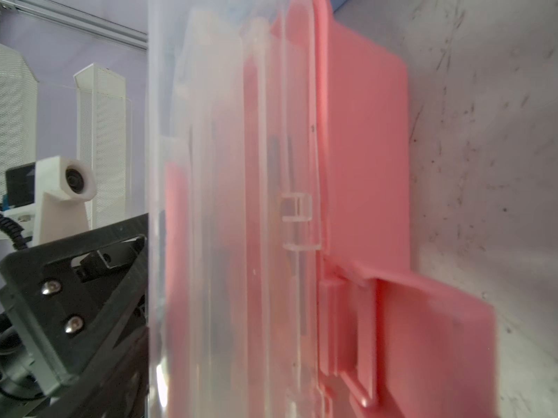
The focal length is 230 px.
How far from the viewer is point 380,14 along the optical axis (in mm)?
161

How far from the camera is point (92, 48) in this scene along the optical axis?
0.560m

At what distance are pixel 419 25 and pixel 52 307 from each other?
245 millimetres

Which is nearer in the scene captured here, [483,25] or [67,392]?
[67,392]

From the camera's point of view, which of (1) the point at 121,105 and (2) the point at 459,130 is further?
(1) the point at 121,105

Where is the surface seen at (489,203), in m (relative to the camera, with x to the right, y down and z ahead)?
(0.098, -0.002, 0.119)

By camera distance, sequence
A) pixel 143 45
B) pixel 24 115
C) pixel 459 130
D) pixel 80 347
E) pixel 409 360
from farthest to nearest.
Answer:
1. pixel 143 45
2. pixel 24 115
3. pixel 459 130
4. pixel 80 347
5. pixel 409 360

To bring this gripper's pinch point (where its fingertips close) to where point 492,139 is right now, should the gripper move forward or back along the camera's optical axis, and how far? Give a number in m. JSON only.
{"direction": "forward", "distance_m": 0.023}

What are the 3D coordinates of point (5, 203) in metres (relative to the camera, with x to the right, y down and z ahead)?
(-0.208, -0.003, 0.160)

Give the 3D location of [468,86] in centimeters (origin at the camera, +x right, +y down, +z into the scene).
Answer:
(9.4, -5.7, 12.5)

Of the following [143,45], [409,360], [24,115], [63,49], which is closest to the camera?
[409,360]

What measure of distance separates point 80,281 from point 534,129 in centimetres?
22.7

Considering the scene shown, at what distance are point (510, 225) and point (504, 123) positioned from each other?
0.142ft

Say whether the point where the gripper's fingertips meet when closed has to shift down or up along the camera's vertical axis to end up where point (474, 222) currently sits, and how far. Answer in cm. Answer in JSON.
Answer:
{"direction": "up", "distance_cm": 4.3}

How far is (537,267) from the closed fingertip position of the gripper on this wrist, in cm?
11.8

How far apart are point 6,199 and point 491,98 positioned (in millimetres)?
313

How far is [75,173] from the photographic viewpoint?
0.598 ft

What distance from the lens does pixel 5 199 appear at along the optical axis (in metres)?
0.161

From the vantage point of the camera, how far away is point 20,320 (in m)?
0.104

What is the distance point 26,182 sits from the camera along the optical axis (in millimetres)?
161

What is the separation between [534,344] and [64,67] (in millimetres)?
850

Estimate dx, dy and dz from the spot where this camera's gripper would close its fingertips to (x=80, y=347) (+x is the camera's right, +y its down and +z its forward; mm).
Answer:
(-90, 14, 12)

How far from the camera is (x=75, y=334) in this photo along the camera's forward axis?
0.361ft

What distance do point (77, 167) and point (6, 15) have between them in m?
0.646

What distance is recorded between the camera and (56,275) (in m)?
0.114

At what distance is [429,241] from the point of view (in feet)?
0.454

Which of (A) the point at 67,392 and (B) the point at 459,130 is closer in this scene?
(A) the point at 67,392
